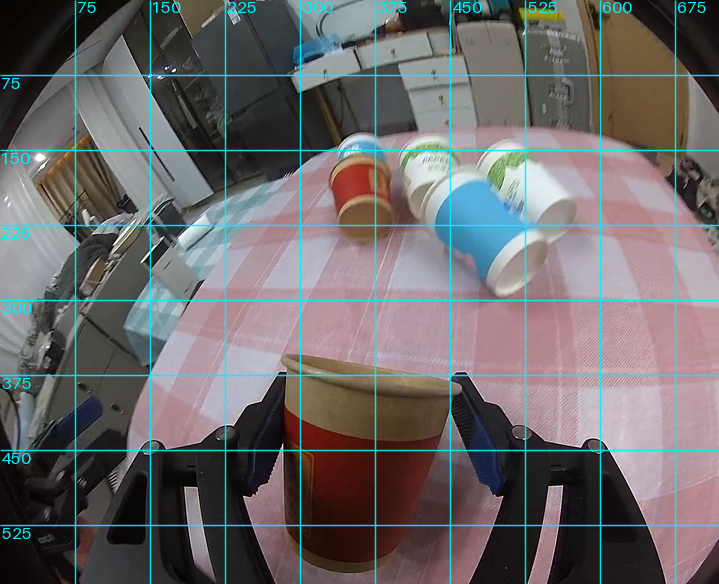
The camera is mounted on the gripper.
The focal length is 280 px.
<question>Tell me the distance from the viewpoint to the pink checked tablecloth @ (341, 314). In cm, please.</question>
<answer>Around 23.1 cm.</answer>
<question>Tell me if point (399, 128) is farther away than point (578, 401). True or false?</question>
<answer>True.</answer>
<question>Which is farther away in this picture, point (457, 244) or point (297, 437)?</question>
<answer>Point (457, 244).</answer>
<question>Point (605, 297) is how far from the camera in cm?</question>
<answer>Around 15.8 cm.</answer>
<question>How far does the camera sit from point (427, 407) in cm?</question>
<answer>Around 8.2 cm.</answer>
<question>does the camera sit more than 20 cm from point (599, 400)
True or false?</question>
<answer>False.</answer>
